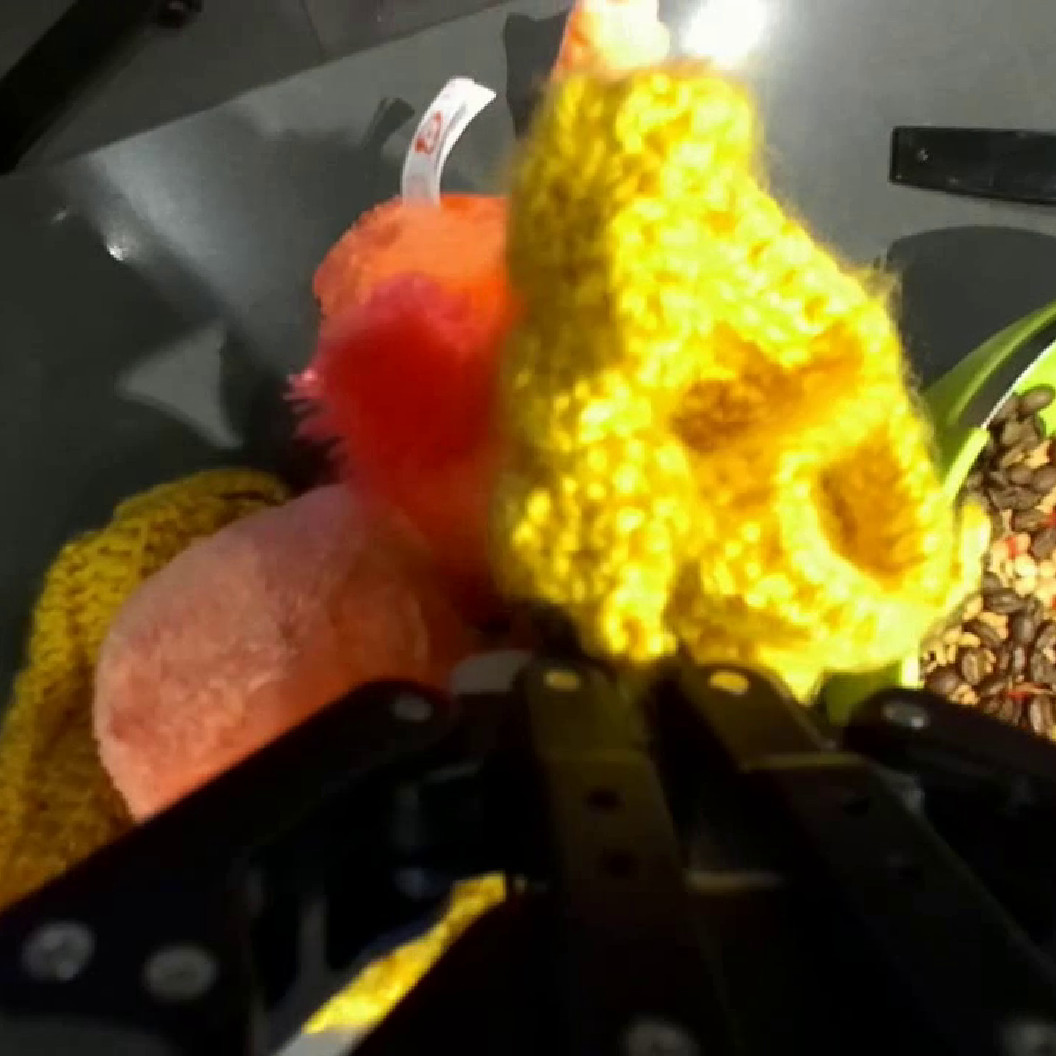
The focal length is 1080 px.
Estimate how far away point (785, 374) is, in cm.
14.3
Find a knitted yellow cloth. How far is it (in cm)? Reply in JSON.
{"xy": [723, 511], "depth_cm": 13.7}
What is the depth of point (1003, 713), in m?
0.297
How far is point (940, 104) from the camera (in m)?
0.314
